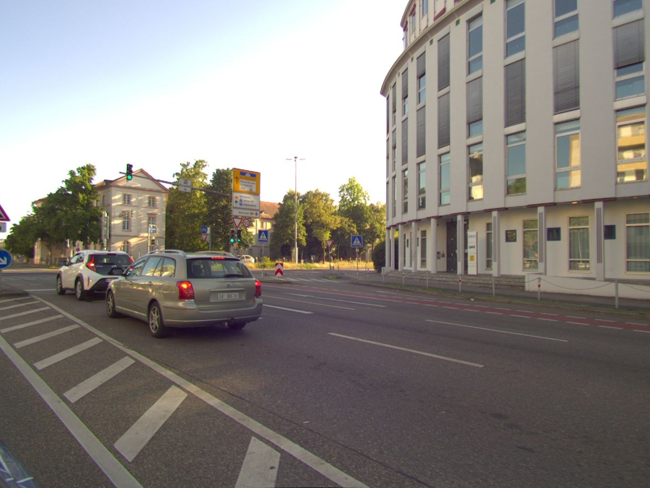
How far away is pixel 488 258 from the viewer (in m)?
24.0

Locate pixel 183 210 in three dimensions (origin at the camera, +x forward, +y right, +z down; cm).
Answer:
(7233, -2556, -584)

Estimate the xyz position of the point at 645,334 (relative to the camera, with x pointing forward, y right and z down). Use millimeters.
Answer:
(8836, 6813, 1871)

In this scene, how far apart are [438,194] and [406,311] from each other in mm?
16019

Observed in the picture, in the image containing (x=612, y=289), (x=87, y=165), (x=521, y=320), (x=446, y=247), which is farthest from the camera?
(x=87, y=165)

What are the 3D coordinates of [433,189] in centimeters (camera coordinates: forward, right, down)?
(2630, 696, -339)

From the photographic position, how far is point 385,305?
12740mm

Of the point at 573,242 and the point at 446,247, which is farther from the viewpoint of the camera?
the point at 446,247

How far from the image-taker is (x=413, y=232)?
28609mm

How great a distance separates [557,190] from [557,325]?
12.3 metres

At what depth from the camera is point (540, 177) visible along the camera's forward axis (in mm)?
20193

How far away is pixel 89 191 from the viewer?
61.1 m

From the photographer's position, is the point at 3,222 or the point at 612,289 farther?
the point at 612,289

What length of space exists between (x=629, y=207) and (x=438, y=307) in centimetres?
1245

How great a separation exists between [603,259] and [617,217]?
2.37 meters

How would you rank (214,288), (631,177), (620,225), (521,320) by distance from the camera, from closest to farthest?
(214,288) → (521,320) → (631,177) → (620,225)

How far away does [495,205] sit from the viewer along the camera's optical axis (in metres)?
22.1

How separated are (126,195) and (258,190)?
47546 millimetres

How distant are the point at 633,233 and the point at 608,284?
3.97 metres

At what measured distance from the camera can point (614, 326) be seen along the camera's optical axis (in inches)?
391

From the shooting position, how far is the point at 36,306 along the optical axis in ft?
33.8

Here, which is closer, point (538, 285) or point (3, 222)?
point (3, 222)

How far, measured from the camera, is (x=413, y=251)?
32.9 m
